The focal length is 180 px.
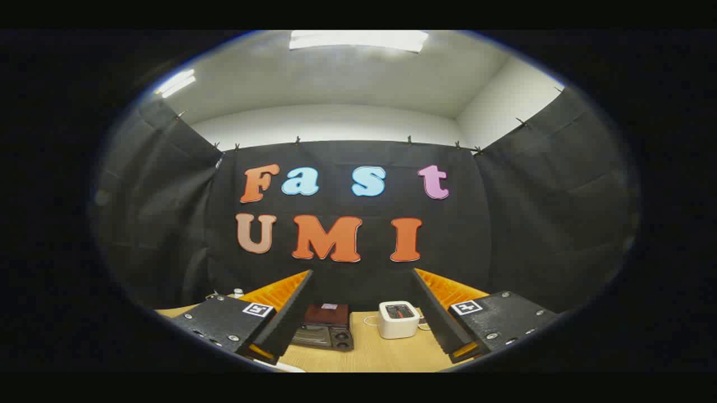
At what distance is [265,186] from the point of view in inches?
40.53

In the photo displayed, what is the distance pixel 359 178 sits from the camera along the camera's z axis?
3.414 feet

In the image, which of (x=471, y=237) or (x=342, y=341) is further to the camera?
(x=471, y=237)

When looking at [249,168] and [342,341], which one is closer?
[342,341]

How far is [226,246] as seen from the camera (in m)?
0.941

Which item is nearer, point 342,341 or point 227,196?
point 342,341

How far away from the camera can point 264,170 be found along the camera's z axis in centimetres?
105.3

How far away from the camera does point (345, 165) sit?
1064 millimetres

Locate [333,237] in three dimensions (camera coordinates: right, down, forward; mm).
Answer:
(-162, 171, 956)

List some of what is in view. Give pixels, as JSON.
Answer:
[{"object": "little white box", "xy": [397, 319]}, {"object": "toaster oven", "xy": [327, 328]}, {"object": "wooden table", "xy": [386, 355]}]

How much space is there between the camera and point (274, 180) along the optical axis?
1.043 metres

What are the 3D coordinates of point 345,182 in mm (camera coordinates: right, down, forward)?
(-100, -172, 1034)

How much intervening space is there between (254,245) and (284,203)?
354mm

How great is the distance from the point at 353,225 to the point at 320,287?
43.9cm

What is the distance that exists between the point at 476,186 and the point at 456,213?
0.286 m

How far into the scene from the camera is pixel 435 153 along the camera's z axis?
110.9cm

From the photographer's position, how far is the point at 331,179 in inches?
40.87

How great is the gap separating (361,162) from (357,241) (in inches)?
21.20
